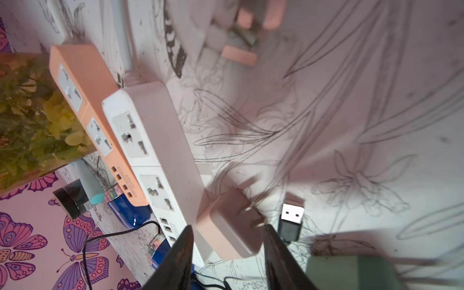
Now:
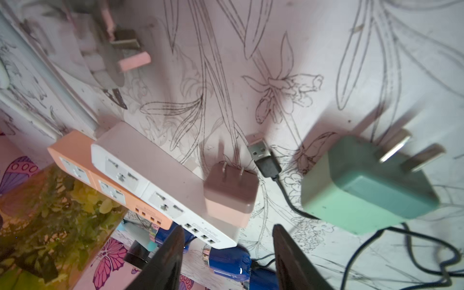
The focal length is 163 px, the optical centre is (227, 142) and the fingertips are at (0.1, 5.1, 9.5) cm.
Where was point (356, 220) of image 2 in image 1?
out of view
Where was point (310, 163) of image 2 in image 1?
[327, 251]
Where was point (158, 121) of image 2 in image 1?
[205, 114]
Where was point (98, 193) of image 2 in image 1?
[77, 123]
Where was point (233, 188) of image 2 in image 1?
[243, 225]
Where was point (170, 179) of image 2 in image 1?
[178, 172]
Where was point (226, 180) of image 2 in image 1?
[239, 214]
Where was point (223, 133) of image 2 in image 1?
[267, 173]
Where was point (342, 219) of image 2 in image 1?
out of view
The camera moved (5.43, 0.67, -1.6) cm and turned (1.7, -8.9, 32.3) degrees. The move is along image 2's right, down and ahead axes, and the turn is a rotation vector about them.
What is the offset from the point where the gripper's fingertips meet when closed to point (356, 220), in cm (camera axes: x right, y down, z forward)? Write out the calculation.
Same point in image 1: out of view, so can't triangulate
Depth by eye ≈ 9.1 cm
Right of the camera ≈ 7.2 cm
Down from the camera ≈ 4.1 cm
From the fingertips = (right, down, depth) - fingertips = (7.2, 4.1, 9.1) - (0.1, 5.1, 9.5) = (7.1, -1.0, -0.4) cm
Would closing now pinch that exact spot? no
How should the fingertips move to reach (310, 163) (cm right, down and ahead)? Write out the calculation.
Same point in image 1: (327, 251)
Lens distortion: small
Corrected for the turn = (327, 251) rotated by (-1.7, 8.9, -32.3) degrees = (421, 184)
Disparity in x = 421 - 310 = 111 px
Pixels from centre = 421 - 227 = 194 px
Depth = (focal length · move right - pixels from centre · move ahead) / disparity = (163 · 5.43 - 194 · (-1.6)) / 111 = (885.09 - (-310.4)) / 111 = 1195.49 / 111 = 10.8 cm
Right of the camera = (x - centre x) · depth / focal length = (310 - 227) · 10.8 / 163 = 5.5 cm
Down from the camera = (y - centre y) · depth / focal length = (163 - 142) · 10.8 / 163 = 1.4 cm
From the fingertips = (right, down, depth) - fingertips = (5.5, 1.4, 10.8) - (0.1, 5.1, 9.5) = (5.4, -3.7, 1.3) cm
Would closing now pinch that exact spot? no
